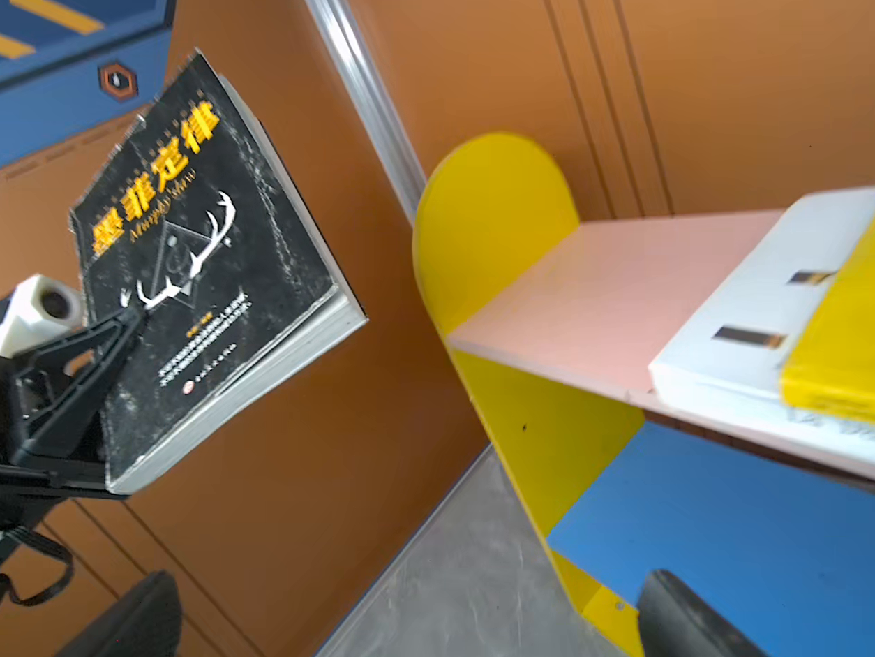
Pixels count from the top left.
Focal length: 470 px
1. Seen from the camera, to align the gripper with the black book at [201, 244], should I move the gripper right or left?
[a] right
[b] left
b
2. Would it be false to say the black book at [201, 244] is to the left of the white book at [717, 366] from the camera's view?
[a] no
[b] yes
a
3. Right or left: which direction should I push the white book at [717, 366] to widen its gap from the photo's centre line?
[a] left
[b] right
b
